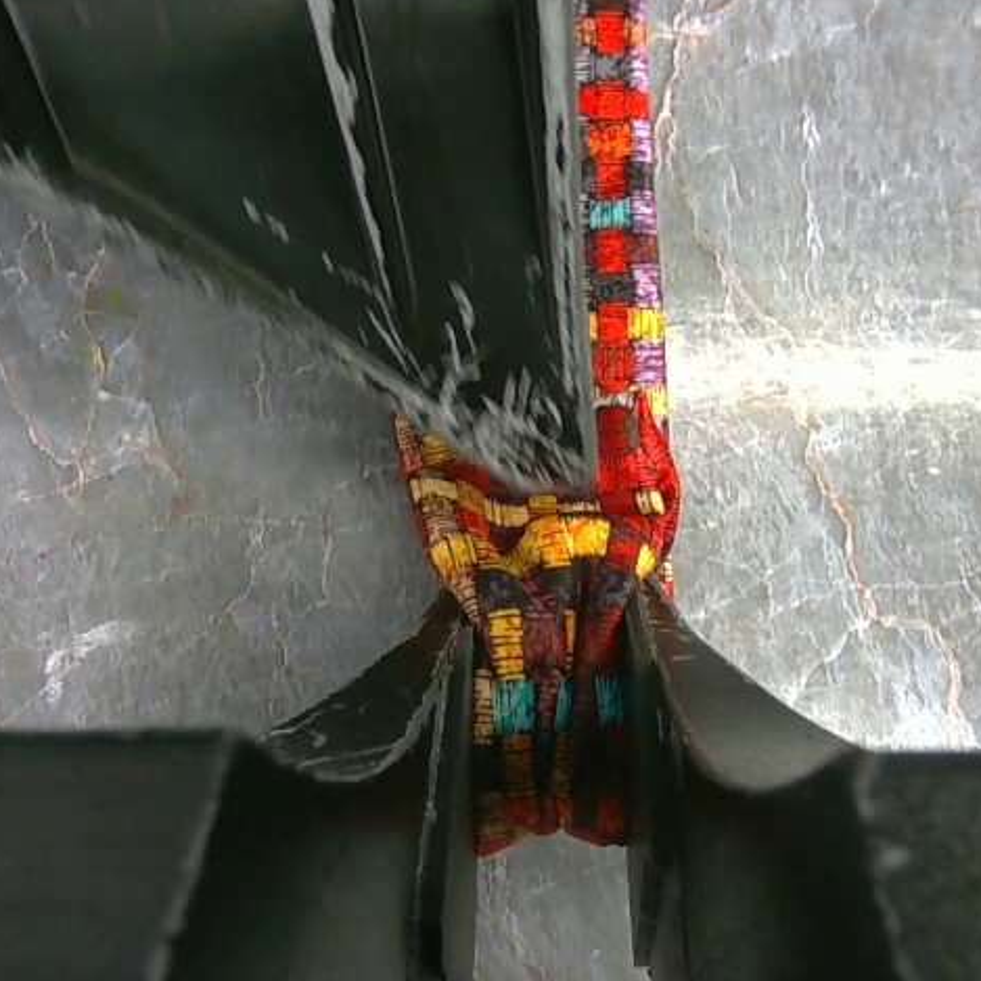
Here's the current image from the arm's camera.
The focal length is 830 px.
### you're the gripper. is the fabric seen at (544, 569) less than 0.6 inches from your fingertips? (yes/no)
no

